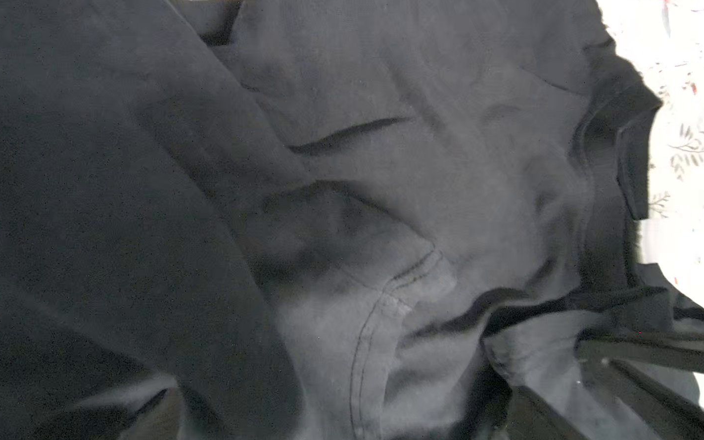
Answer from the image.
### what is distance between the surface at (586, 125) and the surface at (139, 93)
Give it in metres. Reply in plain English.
The vector from the surface at (586, 125) to the surface at (139, 93) has a length of 0.26 m.

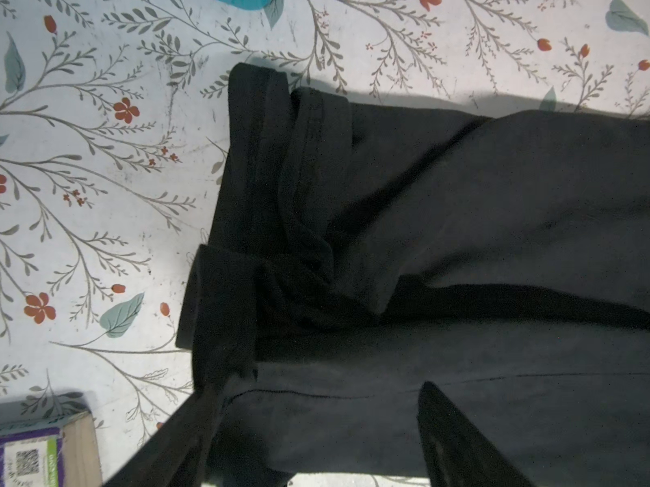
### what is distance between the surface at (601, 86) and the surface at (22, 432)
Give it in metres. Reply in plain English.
The vector from the surface at (601, 86) to the surface at (22, 432) has a length of 0.41 m.

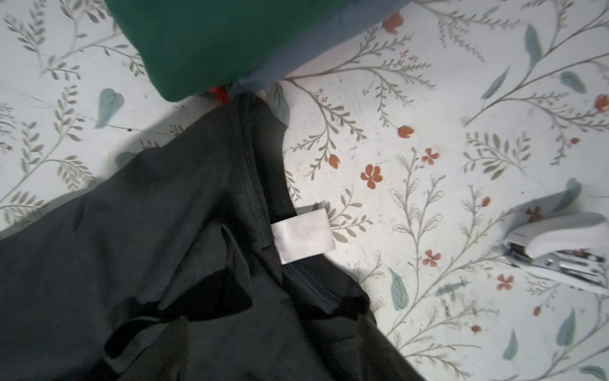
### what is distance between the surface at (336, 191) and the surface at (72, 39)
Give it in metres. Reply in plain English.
The vector from the surface at (336, 191) to the surface at (72, 39) has a length of 0.23 m.

